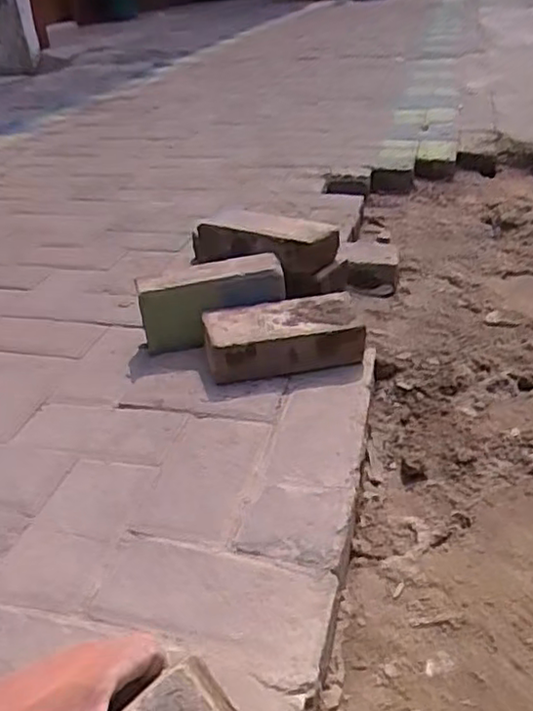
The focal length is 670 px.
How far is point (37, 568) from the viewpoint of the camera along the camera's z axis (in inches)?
24.58

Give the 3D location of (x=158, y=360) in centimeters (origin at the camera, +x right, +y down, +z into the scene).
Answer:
(-15.3, 0.8, 95.2)

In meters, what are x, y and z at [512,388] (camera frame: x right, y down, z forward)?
(0.334, 0.045, 0.923)

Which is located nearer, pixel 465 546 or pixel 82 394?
pixel 465 546

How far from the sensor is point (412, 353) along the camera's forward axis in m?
1.03

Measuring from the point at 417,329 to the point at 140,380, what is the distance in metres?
0.46

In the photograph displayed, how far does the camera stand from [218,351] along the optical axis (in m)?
0.85

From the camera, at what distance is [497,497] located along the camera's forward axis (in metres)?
0.75

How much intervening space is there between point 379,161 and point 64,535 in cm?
132.4

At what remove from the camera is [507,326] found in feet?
3.52

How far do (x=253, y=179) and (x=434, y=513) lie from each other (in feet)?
3.88

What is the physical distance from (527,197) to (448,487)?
3.268 feet

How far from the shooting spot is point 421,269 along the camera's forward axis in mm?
1283

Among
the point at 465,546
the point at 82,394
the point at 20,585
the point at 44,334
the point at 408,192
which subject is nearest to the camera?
the point at 20,585

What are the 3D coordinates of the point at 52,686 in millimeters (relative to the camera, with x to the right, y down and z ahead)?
(-99, 153, 304)

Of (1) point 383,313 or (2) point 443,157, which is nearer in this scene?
(1) point 383,313

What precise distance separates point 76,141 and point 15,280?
3.102ft

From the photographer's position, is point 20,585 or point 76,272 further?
point 76,272

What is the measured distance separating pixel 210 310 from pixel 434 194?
0.92 m

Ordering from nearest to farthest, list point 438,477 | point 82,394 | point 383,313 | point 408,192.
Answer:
point 438,477, point 82,394, point 383,313, point 408,192

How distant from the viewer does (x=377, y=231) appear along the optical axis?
1462 mm

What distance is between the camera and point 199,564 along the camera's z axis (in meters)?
0.62

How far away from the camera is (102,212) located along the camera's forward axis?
1561 mm
